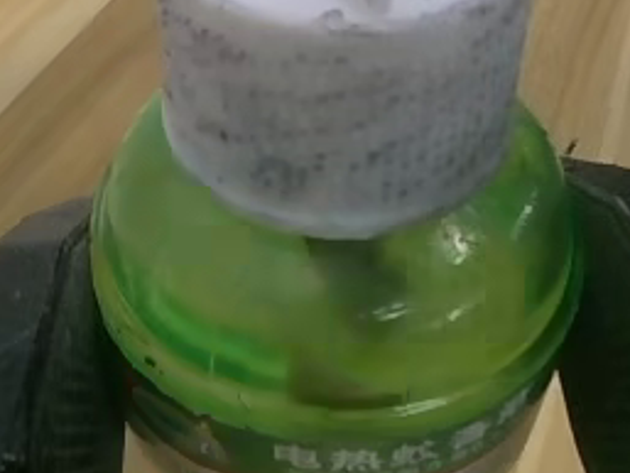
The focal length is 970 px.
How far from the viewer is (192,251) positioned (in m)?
0.07

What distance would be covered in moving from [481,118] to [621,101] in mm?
248

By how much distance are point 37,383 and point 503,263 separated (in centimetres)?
3.4

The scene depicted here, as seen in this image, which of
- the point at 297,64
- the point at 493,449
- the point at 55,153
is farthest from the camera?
the point at 55,153

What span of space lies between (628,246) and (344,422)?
26 millimetres

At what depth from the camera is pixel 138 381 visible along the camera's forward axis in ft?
0.25

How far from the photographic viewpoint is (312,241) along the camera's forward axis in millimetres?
67

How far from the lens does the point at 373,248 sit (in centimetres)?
6.8

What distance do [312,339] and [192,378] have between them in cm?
1.0

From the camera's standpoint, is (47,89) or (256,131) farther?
(47,89)

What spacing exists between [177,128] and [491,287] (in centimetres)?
2.6

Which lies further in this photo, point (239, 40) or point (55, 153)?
point (55, 153)

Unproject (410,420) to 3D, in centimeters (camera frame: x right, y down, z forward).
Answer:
(0.7, 1.3, 7.2)

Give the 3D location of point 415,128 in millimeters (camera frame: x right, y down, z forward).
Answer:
(6, -7, 61)

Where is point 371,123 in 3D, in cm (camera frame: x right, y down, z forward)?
(0.3, -0.7, 6.0)

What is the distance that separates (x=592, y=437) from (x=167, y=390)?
3.7cm

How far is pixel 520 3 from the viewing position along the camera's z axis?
0.06m

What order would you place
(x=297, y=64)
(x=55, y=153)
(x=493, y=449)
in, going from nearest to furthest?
(x=297, y=64)
(x=493, y=449)
(x=55, y=153)

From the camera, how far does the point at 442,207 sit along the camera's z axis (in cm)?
6.7

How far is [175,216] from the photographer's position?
0.235 ft

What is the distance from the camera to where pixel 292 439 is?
72mm

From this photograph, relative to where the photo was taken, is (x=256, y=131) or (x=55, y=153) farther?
(x=55, y=153)

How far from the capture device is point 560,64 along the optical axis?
0.30 metres
